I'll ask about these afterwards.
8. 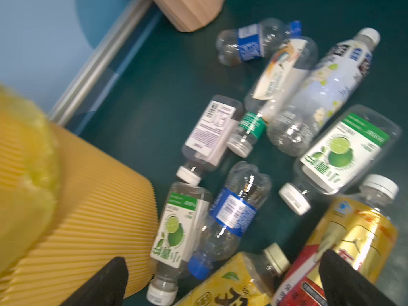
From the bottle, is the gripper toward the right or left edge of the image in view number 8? left
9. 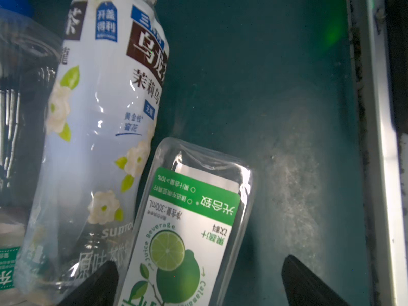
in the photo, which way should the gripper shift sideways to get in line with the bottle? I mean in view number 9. left
